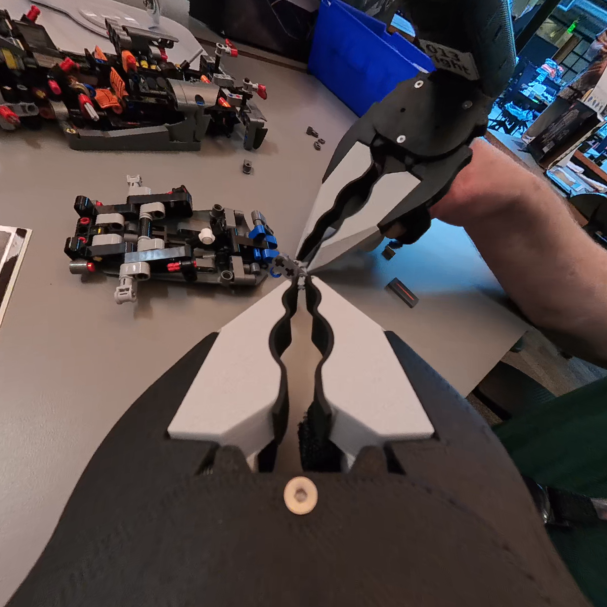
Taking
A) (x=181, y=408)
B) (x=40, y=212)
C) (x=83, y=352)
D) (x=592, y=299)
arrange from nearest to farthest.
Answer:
1. (x=181, y=408)
2. (x=83, y=352)
3. (x=40, y=212)
4. (x=592, y=299)

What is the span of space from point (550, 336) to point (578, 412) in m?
0.190

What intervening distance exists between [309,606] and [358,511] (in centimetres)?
1.4

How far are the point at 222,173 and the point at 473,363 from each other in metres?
0.298

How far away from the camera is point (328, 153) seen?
37.7 centimetres

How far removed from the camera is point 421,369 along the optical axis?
0.080 m

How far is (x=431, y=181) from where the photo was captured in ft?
0.605

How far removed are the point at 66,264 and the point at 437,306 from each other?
30.3cm

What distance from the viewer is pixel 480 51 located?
150 millimetres

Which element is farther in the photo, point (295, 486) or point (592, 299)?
point (592, 299)

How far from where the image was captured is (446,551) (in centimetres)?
4.2

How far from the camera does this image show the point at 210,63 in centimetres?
30.4

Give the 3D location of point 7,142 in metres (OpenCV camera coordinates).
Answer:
(-0.203, -0.110, 0.187)

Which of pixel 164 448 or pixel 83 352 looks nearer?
pixel 164 448

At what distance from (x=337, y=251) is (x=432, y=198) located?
7.3cm

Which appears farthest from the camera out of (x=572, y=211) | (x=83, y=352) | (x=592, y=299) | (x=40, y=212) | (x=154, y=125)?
(x=572, y=211)

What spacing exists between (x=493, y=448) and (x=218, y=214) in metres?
0.209

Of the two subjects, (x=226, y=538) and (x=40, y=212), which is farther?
(x=40, y=212)

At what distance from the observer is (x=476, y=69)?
161 millimetres

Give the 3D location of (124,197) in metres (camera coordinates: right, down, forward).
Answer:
(-0.132, -0.079, 0.201)

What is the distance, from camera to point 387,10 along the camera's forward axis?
0.574 metres

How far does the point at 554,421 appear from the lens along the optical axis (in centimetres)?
19.6

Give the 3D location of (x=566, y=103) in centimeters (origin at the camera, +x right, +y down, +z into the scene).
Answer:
(147.6, -111.7, 154.0)
